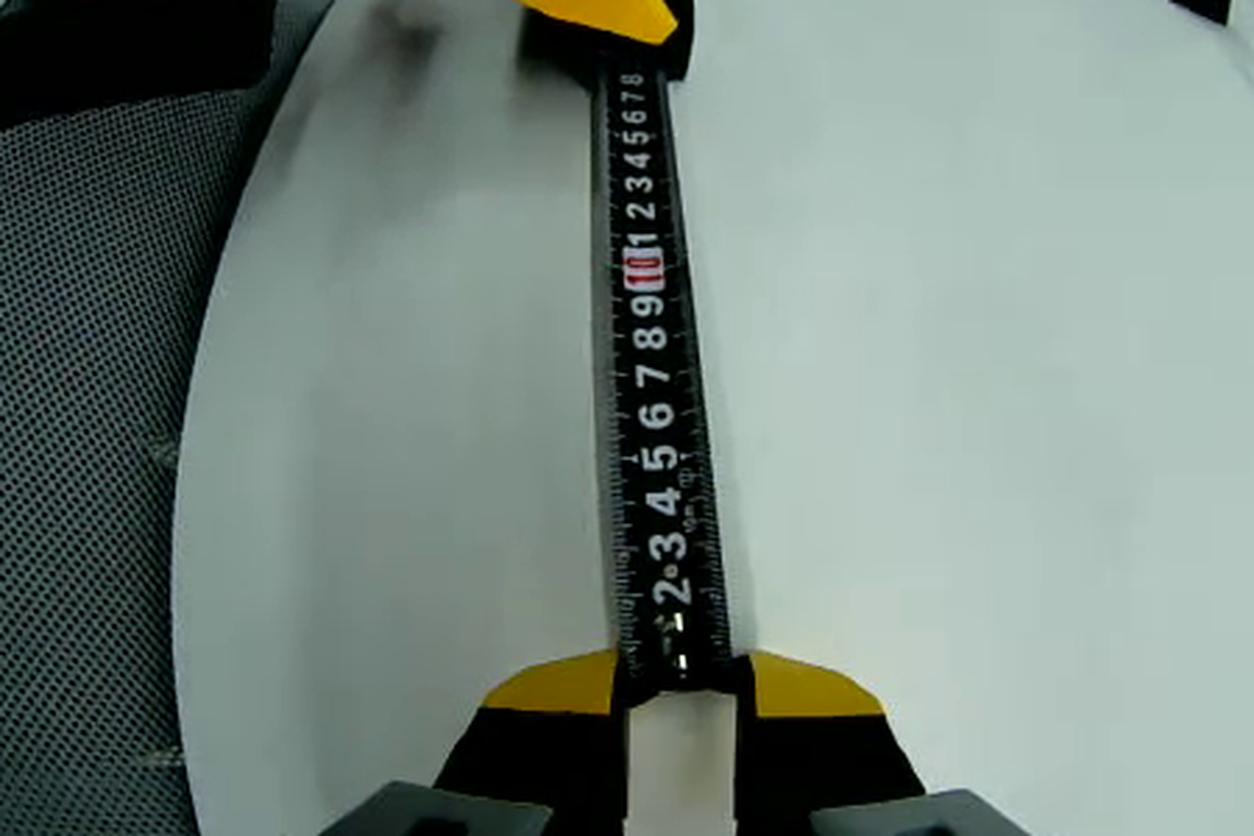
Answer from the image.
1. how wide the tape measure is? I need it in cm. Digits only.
2.2
